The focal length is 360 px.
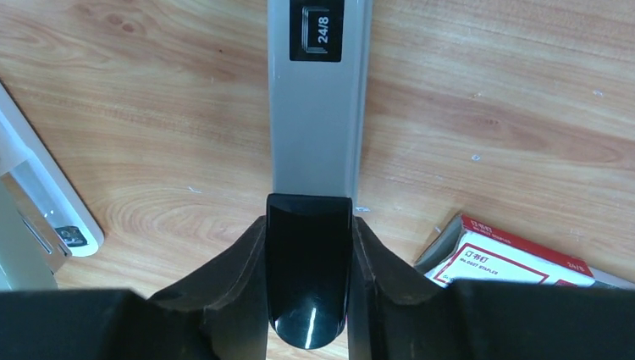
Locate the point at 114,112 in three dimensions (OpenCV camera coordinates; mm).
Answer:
(-88, -29, 154)

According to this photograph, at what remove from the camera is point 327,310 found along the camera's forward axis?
12.5 cm

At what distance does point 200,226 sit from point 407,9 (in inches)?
5.41

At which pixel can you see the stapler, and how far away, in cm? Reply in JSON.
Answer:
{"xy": [318, 108], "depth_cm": 11.2}

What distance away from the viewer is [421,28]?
12.4 cm

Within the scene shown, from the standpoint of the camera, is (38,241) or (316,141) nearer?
(316,141)

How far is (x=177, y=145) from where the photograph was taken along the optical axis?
0.160 m

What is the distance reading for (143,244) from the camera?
0.198 meters

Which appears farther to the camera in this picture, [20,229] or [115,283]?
[115,283]

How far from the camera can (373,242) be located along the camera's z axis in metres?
0.109

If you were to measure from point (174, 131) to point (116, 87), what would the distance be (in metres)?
0.029

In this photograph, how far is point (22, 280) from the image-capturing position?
0.488 ft

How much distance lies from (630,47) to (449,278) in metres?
0.110

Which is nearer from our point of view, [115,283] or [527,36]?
[527,36]

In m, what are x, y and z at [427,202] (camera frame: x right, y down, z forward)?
(0.049, 0.010, 0.163)

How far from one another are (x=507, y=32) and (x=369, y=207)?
0.086 m

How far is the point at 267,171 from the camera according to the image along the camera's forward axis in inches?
6.40

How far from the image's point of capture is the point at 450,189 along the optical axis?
0.158 meters
